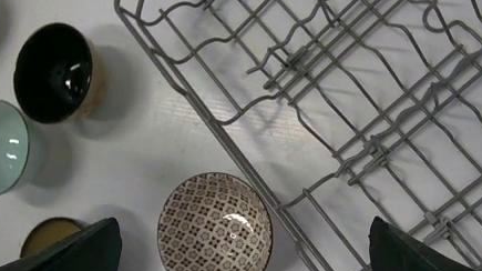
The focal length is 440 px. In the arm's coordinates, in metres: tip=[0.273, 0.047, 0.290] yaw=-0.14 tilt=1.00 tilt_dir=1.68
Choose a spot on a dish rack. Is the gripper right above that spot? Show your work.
Dish rack: pixel (398, 67)
Going straight down, the gripper lands at: (362, 217)
Gap right in the image ~ 0.036 m
Gap up in the image ~ 0.138 m
Image right, in the arm's axes = (cos(yaw), sin(yaw)) = (cos(-0.14), sin(-0.14)) = (0.990, -0.140)
Image up, in the arm's axes = (-sin(yaw), cos(yaw)) = (0.140, 0.990)
Move = gap right * image right + gap up * image up = 0.036 * (0.990, -0.140) + 0.138 * (0.140, 0.990) = (0.055, 0.132) m
New position = tip + move = (0.273, 0.047) + (0.055, 0.132) = (0.328, 0.179) m
Distance to move = sqrt(0.055**2 + 0.132**2) = 0.143 m
Lined up (within 0.02 m)? 0.143 >= 0.02, so no
